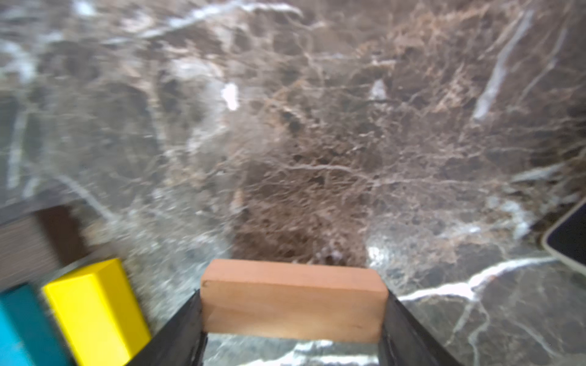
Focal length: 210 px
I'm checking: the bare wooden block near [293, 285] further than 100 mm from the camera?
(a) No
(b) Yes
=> (a)
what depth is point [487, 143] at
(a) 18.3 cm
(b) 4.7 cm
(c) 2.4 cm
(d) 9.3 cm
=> (d)
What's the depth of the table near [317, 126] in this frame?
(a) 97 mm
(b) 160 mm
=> (a)
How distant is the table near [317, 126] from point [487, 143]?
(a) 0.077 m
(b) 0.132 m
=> (a)
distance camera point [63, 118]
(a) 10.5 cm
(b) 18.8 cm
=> (a)
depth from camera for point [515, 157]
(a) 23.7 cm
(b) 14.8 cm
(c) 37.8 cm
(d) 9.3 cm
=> (d)
